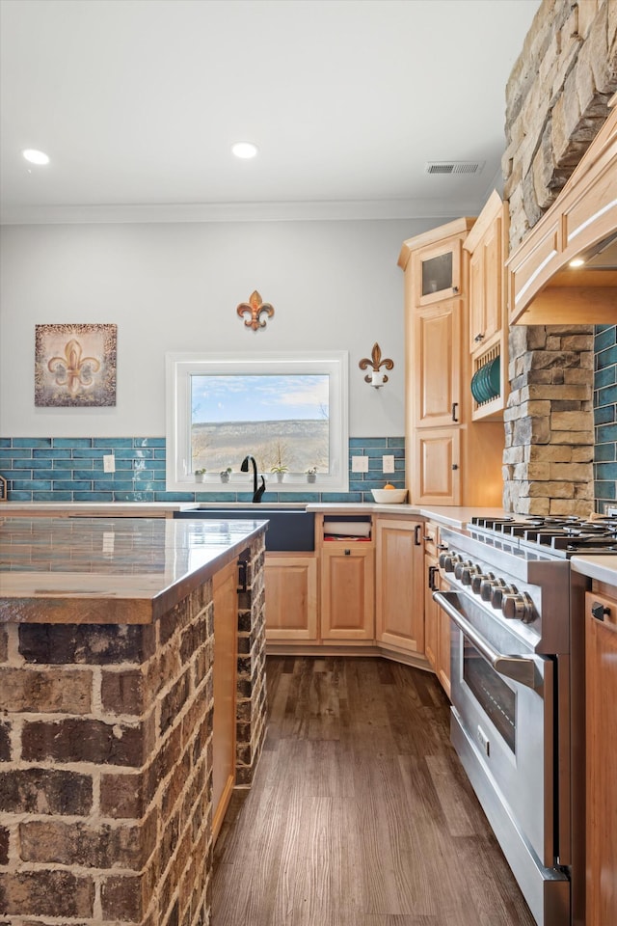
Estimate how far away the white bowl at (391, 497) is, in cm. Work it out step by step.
Edges: (371, 494), (407, 495)
True span ≈ 22.8 cm
Apparent span = √((407 − 371)² + (495 − 494)²) = 36 px
Focal length ≈ 600 px
Depth = focal length × true span / apparent span = 600 × 22.8 / 36 = 380.0 cm
